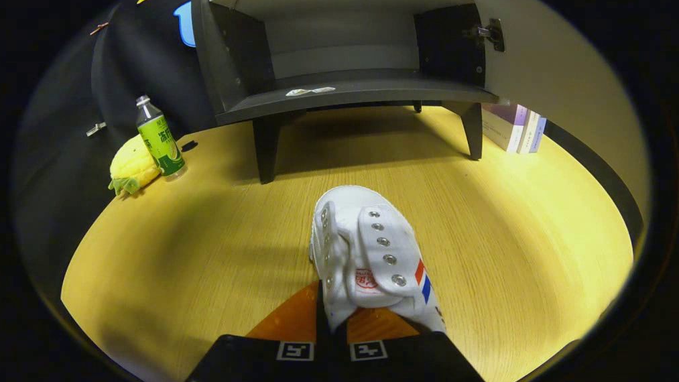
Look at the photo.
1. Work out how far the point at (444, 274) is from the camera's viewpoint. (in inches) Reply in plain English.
The point at (444, 274) appears at a camera distance of 6.2 in.
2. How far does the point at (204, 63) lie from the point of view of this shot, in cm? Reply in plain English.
The distance between the lens and the point at (204, 63) is 16.1 cm.
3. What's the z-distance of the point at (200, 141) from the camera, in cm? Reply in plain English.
In camera coordinates, the point at (200, 141) has a depth of 51.7 cm.
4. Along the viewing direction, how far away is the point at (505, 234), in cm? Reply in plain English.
From the lens, the point at (505, 234) is about 17.7 cm away.
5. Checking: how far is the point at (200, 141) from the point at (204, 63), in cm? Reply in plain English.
In the real scene, the point at (200, 141) and the point at (204, 63) are separated by 43.6 cm, point to point.
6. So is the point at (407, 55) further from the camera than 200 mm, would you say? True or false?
True
